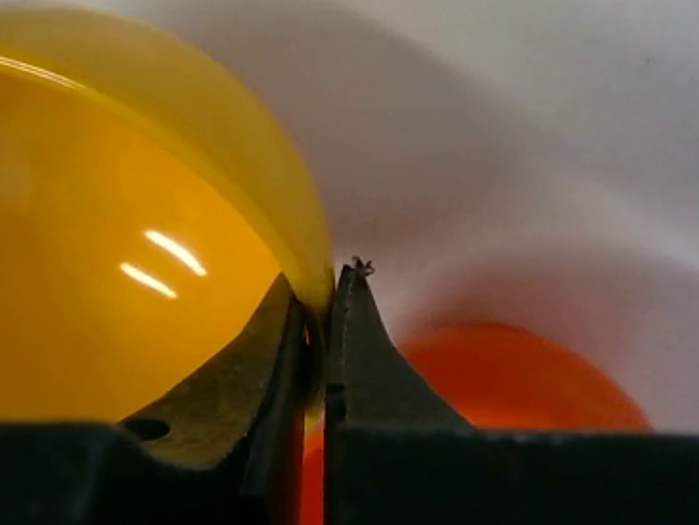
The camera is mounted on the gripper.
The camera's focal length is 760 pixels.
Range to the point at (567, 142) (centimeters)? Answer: 19.1 cm
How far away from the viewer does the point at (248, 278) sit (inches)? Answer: 7.1 in
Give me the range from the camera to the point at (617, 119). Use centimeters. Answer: 18.4 cm
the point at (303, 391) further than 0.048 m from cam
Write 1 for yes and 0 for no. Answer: 1
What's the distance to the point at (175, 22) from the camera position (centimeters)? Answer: 19.4 cm
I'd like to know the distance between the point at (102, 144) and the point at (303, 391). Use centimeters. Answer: 10.9 cm
